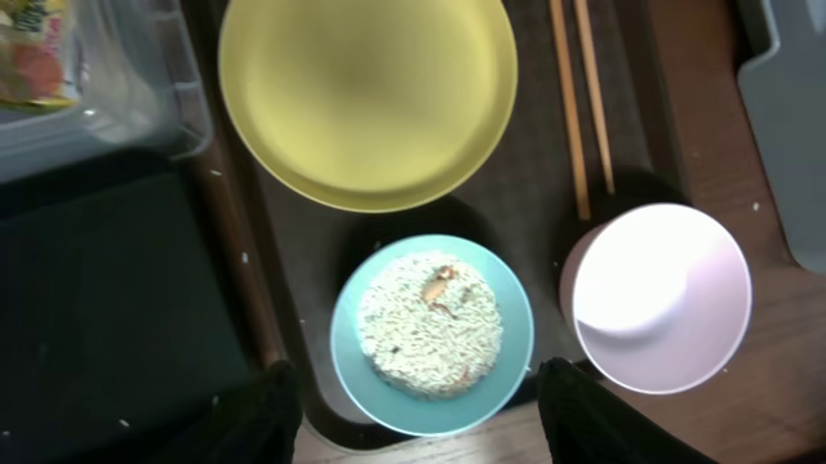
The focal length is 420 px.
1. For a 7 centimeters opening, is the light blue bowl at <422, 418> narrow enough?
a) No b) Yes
a) No
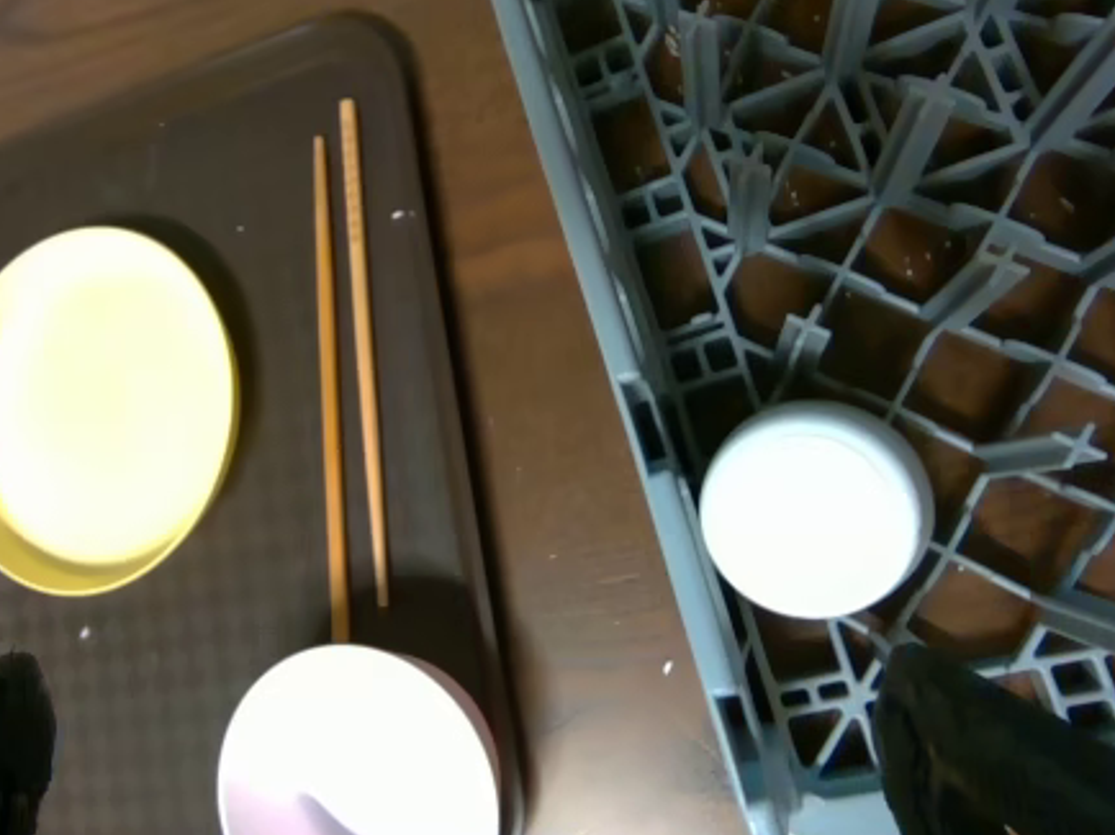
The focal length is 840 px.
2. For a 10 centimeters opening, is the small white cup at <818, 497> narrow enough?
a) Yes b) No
a) Yes
